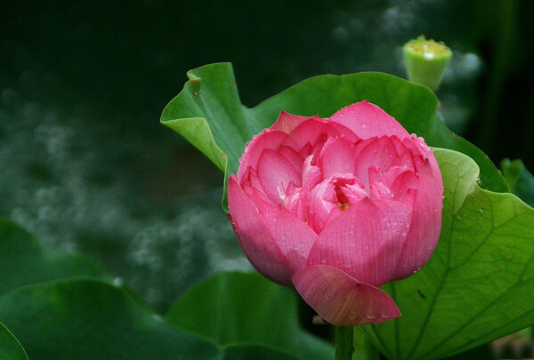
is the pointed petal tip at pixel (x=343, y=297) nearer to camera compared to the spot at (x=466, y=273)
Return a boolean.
True
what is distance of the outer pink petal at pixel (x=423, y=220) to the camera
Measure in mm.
804 millimeters.
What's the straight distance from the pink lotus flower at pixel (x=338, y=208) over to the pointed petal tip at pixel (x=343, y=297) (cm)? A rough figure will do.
6 centimeters.
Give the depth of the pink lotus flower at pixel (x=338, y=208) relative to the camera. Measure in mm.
807 millimeters.
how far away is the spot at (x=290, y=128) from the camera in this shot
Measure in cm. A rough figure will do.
92 centimeters.
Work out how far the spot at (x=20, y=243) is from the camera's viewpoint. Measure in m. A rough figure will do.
1.17 meters.
